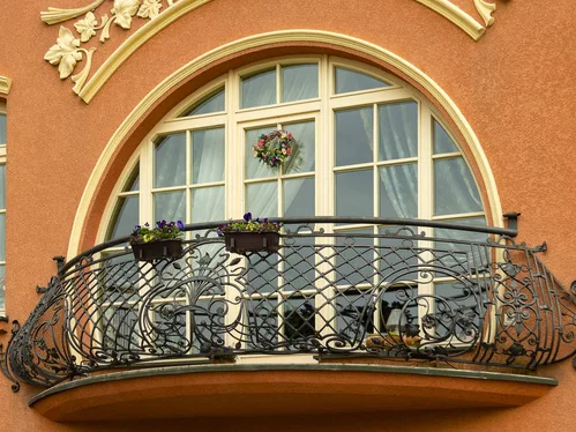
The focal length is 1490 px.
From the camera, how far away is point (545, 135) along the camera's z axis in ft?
37.0

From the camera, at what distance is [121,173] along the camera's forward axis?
43.6 feet

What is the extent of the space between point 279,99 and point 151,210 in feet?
5.00

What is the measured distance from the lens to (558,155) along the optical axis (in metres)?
11.2

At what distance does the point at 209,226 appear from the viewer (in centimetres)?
1161

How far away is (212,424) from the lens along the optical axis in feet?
40.7

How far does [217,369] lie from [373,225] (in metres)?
1.97

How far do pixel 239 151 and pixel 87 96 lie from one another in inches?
61.2

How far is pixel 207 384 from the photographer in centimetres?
1110

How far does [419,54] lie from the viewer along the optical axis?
1195 centimetres

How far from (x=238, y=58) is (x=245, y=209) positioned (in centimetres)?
130

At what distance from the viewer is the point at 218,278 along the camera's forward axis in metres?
11.4

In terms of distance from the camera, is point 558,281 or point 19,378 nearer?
point 558,281

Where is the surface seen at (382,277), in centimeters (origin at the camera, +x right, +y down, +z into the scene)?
(74, 48, 1164)

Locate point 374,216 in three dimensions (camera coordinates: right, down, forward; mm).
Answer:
(698, 5, 12040)

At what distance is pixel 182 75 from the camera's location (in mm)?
12933

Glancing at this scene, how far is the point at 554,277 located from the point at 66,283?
4.10 m

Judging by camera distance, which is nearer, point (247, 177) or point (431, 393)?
point (431, 393)

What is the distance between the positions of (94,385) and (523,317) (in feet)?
11.2

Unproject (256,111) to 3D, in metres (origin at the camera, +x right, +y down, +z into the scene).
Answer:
(-0.27, -0.89, 12.77)
